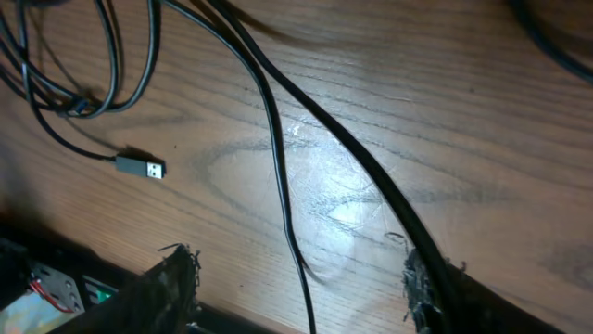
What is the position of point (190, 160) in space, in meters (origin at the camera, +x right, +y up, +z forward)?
(-0.076, 0.003, 0.222)

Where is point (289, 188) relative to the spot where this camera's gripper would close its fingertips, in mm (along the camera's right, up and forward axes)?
(-3, 19, 107)

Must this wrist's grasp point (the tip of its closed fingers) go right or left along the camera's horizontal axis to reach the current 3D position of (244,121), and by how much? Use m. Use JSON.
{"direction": "left", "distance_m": 0.031}

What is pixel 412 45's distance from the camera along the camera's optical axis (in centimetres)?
14.3

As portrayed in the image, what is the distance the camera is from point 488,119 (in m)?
0.145

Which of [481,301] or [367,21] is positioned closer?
[481,301]

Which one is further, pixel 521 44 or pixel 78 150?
pixel 78 150

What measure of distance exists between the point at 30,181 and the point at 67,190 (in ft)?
0.179

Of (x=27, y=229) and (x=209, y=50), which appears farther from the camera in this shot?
(x=27, y=229)

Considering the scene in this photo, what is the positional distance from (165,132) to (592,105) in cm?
24.0

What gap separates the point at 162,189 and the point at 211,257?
7.2cm

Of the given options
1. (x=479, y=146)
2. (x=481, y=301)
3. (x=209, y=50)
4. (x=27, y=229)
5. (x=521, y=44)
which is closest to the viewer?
(x=481, y=301)

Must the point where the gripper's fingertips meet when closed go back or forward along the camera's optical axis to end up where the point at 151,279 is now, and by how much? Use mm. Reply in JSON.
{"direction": "back", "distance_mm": 21}

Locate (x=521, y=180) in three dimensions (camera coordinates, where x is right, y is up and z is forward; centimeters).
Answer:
(11.6, -0.8, 15.1)

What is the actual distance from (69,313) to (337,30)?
418 mm

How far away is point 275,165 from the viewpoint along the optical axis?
0.197 metres

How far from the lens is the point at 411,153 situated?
0.164 m

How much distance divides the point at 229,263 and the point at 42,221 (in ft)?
0.818

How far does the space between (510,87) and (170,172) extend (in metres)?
0.223

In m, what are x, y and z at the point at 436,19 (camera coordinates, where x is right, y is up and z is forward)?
(0.065, 0.066, 0.135)

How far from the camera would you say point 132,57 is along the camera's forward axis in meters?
0.200

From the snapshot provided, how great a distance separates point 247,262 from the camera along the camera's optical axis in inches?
9.77

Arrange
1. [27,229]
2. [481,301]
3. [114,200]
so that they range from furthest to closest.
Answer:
[27,229] → [114,200] → [481,301]

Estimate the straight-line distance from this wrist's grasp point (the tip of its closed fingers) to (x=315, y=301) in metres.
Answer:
0.165

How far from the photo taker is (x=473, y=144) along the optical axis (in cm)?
15.2

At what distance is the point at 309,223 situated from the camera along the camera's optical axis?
20.9cm

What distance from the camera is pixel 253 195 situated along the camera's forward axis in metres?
0.215
